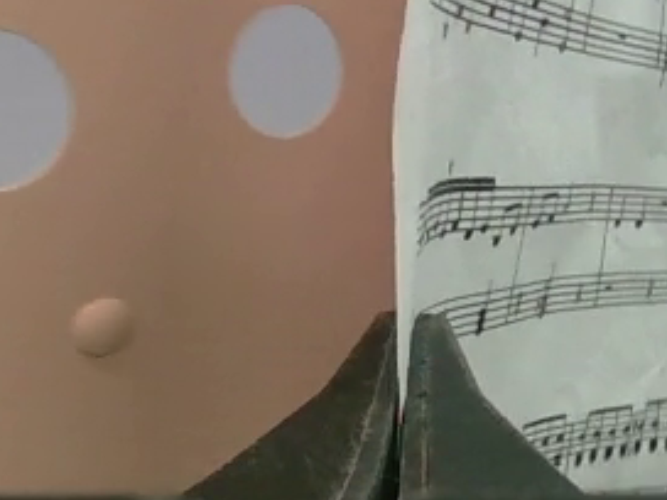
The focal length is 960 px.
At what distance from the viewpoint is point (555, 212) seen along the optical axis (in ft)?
0.543

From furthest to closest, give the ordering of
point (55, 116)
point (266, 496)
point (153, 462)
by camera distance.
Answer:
1. point (153, 462)
2. point (55, 116)
3. point (266, 496)

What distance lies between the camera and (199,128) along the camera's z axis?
139mm

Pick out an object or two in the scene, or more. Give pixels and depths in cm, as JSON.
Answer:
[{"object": "page", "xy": [646, 101], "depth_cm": 18.2}]

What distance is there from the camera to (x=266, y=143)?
0.479 feet

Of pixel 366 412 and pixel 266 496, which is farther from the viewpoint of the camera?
pixel 366 412

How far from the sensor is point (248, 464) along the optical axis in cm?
9.1

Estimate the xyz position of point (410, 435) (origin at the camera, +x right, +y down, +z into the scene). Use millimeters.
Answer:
(8, 18, 96)

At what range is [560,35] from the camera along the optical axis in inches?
6.36

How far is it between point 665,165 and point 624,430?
0.183 ft

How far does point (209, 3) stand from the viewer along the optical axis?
0.135 meters

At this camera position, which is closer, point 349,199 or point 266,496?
point 266,496

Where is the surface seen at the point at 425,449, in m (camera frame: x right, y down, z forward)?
(0.009, 0.019, 0.091)

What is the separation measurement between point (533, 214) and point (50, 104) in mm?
78

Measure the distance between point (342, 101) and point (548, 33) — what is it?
3.8 centimetres

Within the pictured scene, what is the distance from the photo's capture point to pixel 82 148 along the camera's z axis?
5.12 inches

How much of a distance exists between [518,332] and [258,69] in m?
0.063

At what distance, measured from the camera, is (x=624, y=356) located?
18.9cm
